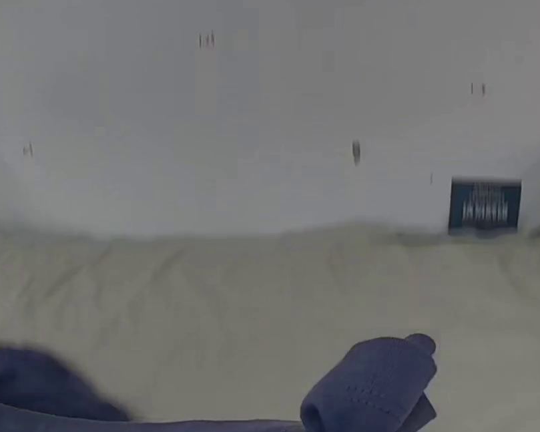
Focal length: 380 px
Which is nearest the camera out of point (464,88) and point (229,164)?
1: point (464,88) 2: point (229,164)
1: point (464,88)
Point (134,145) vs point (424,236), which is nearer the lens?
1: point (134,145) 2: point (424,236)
2: point (424,236)
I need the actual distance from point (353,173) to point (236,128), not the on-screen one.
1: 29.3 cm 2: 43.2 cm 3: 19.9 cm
1: 29.3 cm
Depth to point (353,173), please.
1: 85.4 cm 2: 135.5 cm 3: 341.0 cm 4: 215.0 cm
1: 85.4 cm
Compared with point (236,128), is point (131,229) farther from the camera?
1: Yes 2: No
1: Yes
